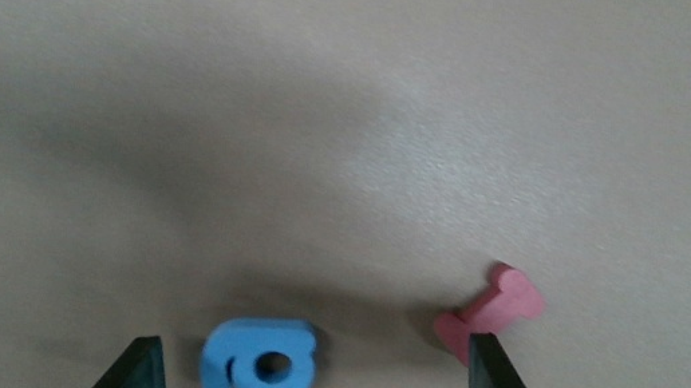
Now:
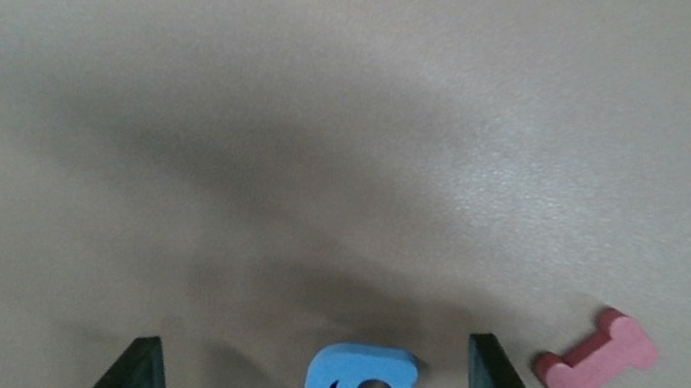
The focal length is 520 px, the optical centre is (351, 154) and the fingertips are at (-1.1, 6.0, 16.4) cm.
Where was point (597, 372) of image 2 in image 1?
[489, 325]
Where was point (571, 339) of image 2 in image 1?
[464, 295]
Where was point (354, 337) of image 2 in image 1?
[252, 311]
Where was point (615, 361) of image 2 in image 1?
[505, 313]
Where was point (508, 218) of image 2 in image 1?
[399, 182]
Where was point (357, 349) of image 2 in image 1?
[255, 323]
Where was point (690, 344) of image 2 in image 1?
[573, 291]
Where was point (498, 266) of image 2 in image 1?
[392, 230]
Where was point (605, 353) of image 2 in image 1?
[496, 306]
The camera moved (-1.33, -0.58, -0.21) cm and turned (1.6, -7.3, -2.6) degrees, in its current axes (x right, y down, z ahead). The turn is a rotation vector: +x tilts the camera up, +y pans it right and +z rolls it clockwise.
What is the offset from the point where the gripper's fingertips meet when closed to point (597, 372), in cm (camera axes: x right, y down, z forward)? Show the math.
Match in image 1: (489, 325)
Lens distortion: small
With the camera's turn undone = (489, 325) rotated by (-1.6, 7.3, 2.6) degrees = (556, 357)
Disparity in x = 556 − 597 = -41 px
Pixels from centre = 556 − 351 = 205 px
Depth = (focal length × move right − pixels from centre × move ahead) ÷ disparity = (520 × (-1.33) − 205 × (-0.21)) ÷ (-41) = (-691.6 − (-43.05)) ÷ (-41) = -648.55 ÷ (-41) = 15.8 cm
Right of the camera = (x − centre x) × depth ÷ focal length = (597 − 351) × 15.8 ÷ 520 = 7.5 cm
Down from the camera = (y − centre y) × depth ÷ focal length = (372 − 154) × 15.8 ÷ 520 = 6.6 cm
From the fingertips = (right, down, depth) − fingertips = (7.5, 6.6, 15.8) − (-1.1, 6.0, 16.4) = (8.6, 0.6, -0.6) cm
Would the fingertips close on that exact spot? no
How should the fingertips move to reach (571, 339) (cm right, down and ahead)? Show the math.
Match in image 1: (464, 295)
Lens distortion: small
With the camera's turn undone = (464, 295) rotated by (-1.6, 7.3, 2.6) degrees = (530, 323)
Disparity in x = 530 − 571 = -41 px
Pixels from centre = 530 − 351 = 179 px
Depth = (focal length × move right − pixels from centre × move ahead) ÷ disparity = (520 × (-1.33) − 179 × (-0.21)) ÷ (-41) = (-691.6 − (-37.59)) ÷ (-41) = -654.01 ÷ (-41) = 16.0 cm
Right of the camera = (x − centre x) × depth ÷ focal length = (571 − 351) × 16.0 ÷ 520 = 6.8 cm
Down from the camera = (y − centre y) × depth ÷ focal length = (339 − 154) × 16.0 ÷ 520 = 5.7 cm
From the fingertips = (right, down, depth) − fingertips = (6.8, 5.7, 16.0) − (-1.1, 6.0, 16.4) = (7.9, -0.3, -0.4) cm
Would the fingertips close on that exact spot? no
